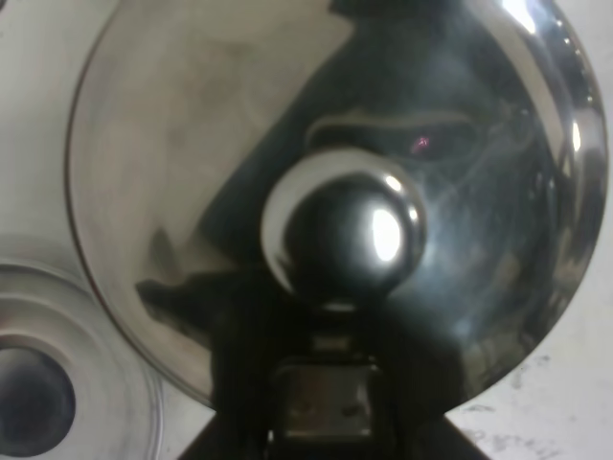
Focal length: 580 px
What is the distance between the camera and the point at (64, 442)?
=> I'd estimate 17.7 cm.
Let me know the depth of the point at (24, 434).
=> About 17.7 cm.
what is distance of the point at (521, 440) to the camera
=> The depth is 17.6 cm.
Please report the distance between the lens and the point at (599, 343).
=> The camera is 17.3 cm from the point at (599, 343).
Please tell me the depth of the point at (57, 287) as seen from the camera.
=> About 17.4 cm.
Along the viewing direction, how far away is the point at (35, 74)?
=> About 17.1 cm.
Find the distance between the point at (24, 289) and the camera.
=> I'd say 17.4 cm.
